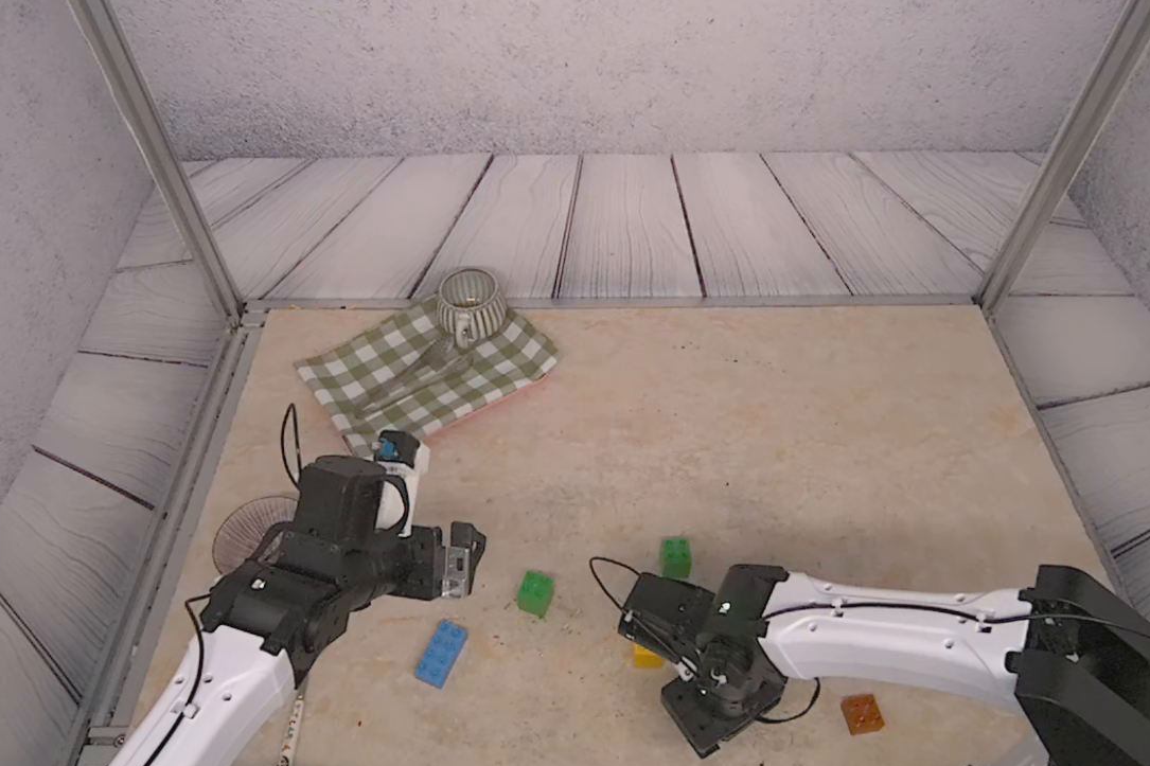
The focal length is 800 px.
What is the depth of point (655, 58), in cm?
98.1
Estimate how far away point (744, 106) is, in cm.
102.9
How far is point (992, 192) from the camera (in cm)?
112.7
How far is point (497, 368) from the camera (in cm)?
114.5
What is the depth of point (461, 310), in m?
1.129
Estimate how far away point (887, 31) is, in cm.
95.0
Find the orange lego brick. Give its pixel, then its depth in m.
(861, 713), 0.827 m
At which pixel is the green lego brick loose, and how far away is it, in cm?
(534, 590), 90.0 cm
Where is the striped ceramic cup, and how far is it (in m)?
(472, 308), 1.131 m
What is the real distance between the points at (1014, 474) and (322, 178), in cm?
100.4
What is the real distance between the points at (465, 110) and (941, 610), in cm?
80.5
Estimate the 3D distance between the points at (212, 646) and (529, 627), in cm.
44.4
